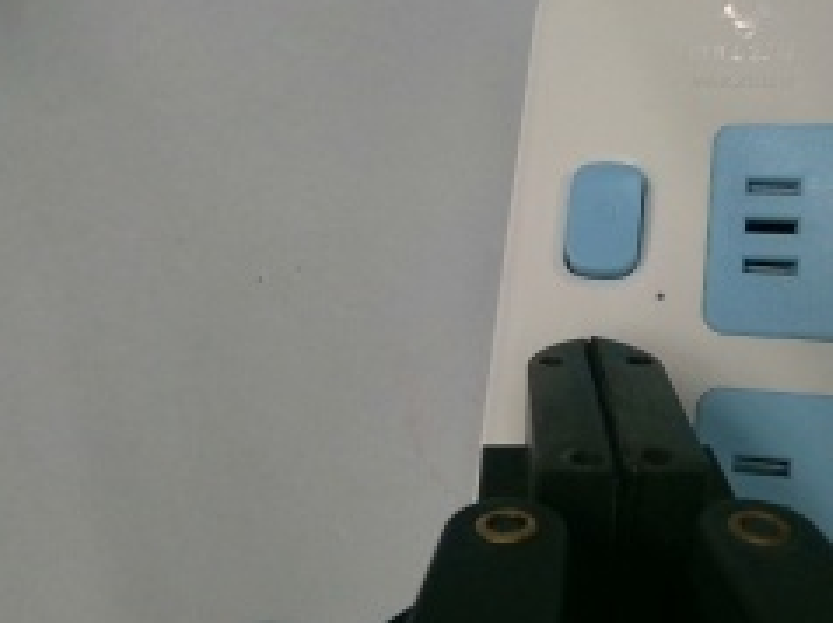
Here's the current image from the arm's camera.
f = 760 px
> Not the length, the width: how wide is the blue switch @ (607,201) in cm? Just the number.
1.1
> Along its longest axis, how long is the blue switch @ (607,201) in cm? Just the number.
1.9
